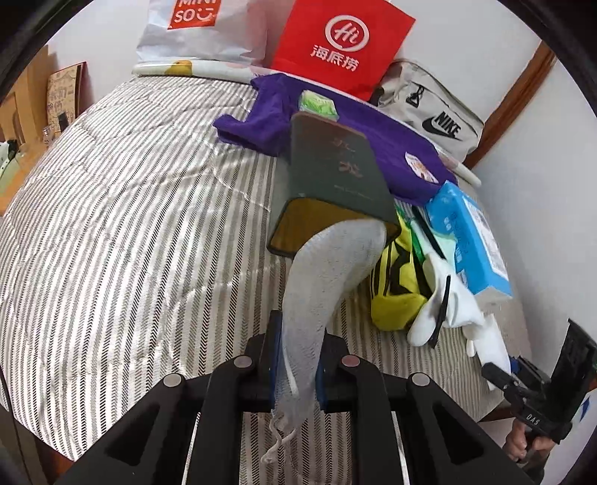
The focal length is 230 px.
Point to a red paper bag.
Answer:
(335, 44)

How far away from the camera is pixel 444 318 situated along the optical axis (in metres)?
0.144

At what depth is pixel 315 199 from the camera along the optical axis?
0.120 metres

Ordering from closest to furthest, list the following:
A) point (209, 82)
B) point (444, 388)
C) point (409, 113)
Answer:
point (444, 388) < point (209, 82) < point (409, 113)

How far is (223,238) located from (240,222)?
2.1 centimetres

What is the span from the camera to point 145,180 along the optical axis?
159 mm

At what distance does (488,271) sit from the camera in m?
0.174

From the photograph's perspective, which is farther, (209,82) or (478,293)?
(209,82)

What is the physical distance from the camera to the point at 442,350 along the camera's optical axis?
0.596 ft

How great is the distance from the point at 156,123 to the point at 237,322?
24.7 centimetres

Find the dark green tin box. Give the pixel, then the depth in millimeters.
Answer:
(328, 179), 131 millimeters

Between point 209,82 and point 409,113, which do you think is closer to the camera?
point 209,82

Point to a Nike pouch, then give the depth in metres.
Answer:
[428,111], 0.380 metres

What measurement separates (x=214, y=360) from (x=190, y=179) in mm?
147

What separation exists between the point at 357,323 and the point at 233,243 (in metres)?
0.110

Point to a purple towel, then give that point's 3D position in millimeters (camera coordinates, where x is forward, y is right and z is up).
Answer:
(373, 126), at (359, 146, 248)

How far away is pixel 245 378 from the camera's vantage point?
7.0cm

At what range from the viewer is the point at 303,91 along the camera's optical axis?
300 millimetres

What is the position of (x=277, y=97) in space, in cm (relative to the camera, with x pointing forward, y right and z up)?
(23.2, -2.1, 20.1)

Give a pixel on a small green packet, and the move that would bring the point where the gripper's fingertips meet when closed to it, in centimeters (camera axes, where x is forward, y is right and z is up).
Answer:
[319, 104], offset (14.9, 3.6, 26.2)

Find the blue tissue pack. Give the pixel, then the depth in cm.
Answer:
(470, 238), 20.0 cm

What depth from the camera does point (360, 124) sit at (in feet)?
1.154

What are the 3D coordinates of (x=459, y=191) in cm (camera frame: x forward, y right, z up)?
(24.1, 22.3, 9.1)
